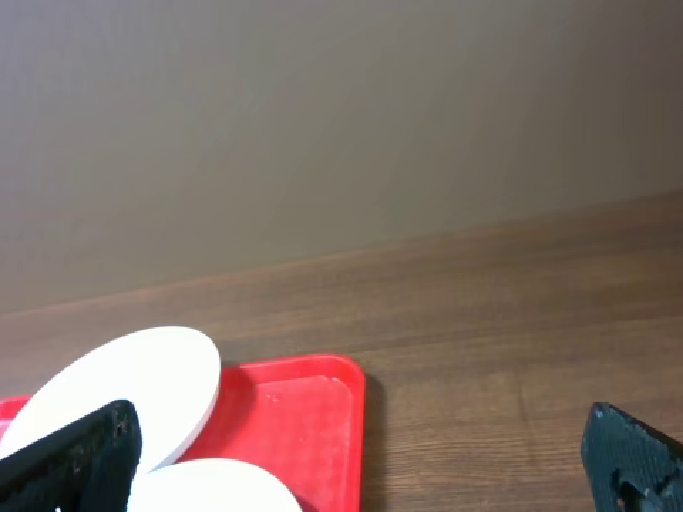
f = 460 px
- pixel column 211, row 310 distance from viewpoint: 57.7 centimetres.
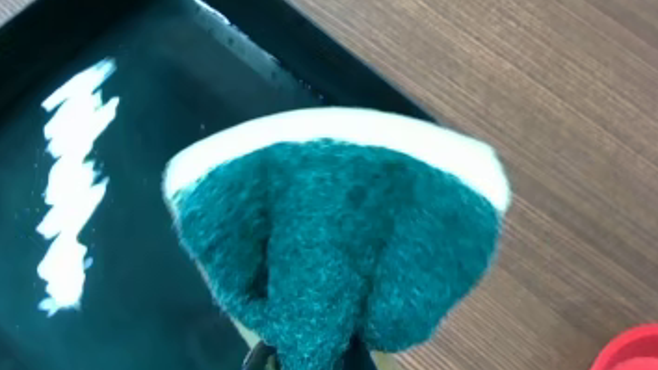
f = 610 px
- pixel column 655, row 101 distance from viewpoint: 35.0 centimetres.
